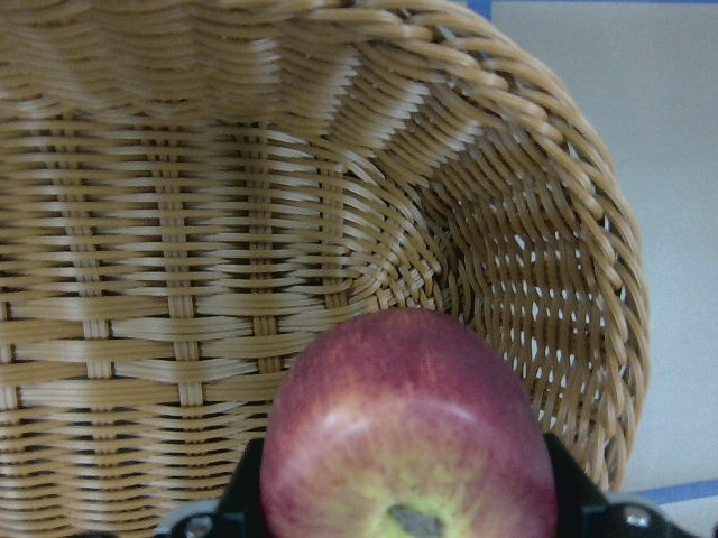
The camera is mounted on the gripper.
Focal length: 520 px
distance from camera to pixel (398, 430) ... 134 mm.
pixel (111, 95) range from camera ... 175 mm.
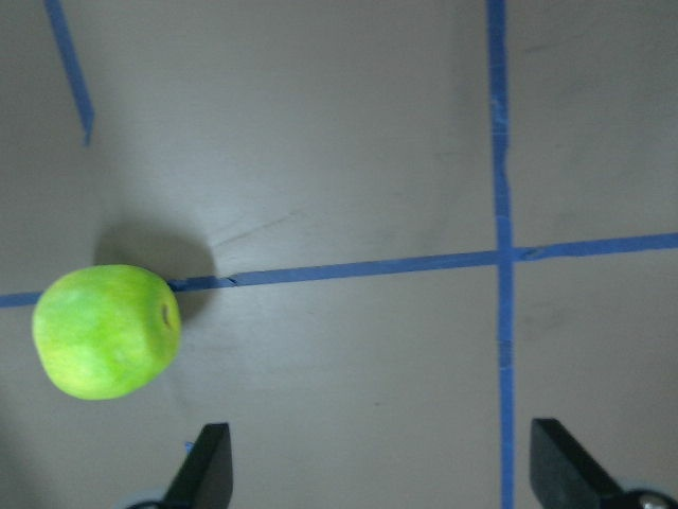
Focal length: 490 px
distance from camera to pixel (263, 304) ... 335 mm.
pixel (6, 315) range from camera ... 358 mm.
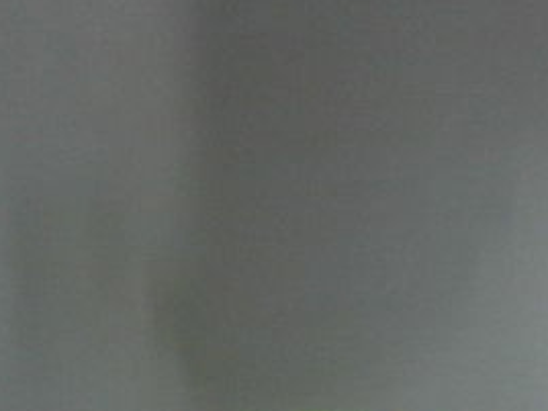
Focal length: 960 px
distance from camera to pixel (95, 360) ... 221 mm.
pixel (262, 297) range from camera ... 230 mm.
